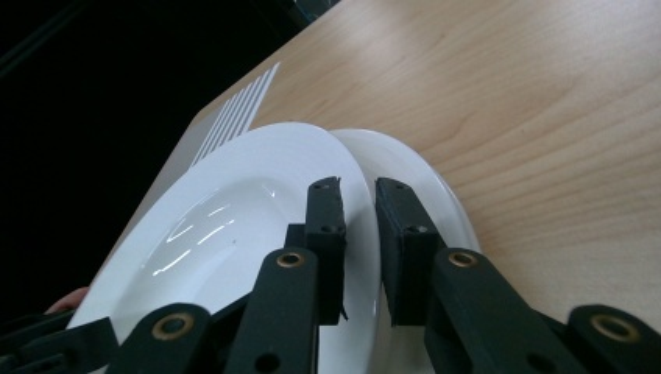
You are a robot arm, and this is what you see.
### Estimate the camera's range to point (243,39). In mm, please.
About 1393mm

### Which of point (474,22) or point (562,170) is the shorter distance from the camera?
Point (562,170)

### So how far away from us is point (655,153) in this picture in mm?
About 116mm

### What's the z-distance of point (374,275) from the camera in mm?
About 85mm

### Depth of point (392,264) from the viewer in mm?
About 78mm

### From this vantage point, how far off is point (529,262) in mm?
About 124mm

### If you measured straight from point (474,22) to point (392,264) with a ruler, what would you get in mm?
About 219mm

